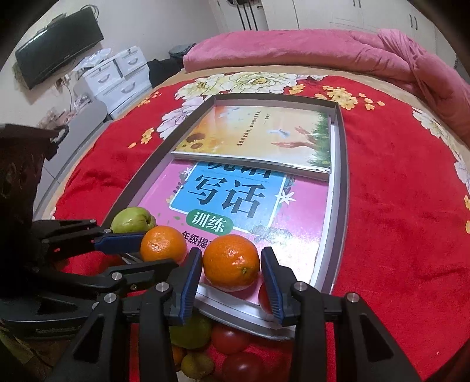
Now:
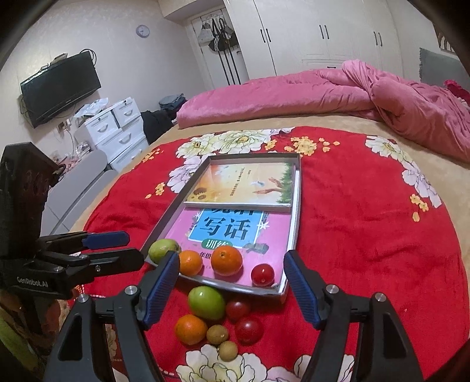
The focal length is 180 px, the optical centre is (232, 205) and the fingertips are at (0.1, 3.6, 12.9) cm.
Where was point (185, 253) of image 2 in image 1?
[161, 229]
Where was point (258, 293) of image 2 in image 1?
[262, 334]
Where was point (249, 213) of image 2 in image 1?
[264, 175]
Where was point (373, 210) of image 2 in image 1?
[430, 205]
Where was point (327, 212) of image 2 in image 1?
[380, 193]
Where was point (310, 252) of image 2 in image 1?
[357, 255]
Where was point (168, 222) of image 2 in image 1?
[147, 178]
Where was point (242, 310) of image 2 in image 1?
[235, 344]
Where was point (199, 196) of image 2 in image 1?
[193, 144]
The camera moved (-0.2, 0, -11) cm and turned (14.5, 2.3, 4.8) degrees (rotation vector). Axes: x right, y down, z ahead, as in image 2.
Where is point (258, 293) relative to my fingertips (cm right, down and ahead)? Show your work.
Match in image 1: (262, 334)
Lens distortion: too large to triangulate
Depth by eye ≈ 17.4 cm
Right of the camera ≈ 2.8 cm
Down from the camera ≈ 9.4 cm
From the fingertips = (right, down, depth) − fingertips = (2.8, 9.4, 17.4) − (0.1, 3.6, 12.9) = (2.7, 5.8, 4.5) cm
Would the fingertips close on that exact spot? no
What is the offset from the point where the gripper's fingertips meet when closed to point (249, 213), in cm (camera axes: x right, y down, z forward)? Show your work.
Match in image 1: (264, 175)
Lens distortion: small
With the camera's turn undone = (264, 175) rotated by (-14.5, -2.3, -4.8) degrees = (256, 219)
Parallax in x = 256 − 249 = 7 px, too small to triangulate
Depth by eye ≈ 30.8 cm
Right of the camera = (x − centre x) × depth ÷ focal length = (249 − 232) × 30.8 ÷ 180 = 2.9 cm
Down from the camera = (y − centre y) × depth ÷ focal length = (213 − 205) × 30.8 ÷ 180 = 1.4 cm
From the fingertips = (right, down, depth) − fingertips = (2.9, 1.4, 30.8) − (0.1, 3.6, 12.9) = (2.8, -2.2, 17.9) cm
Would the fingertips close on that exact spot? no
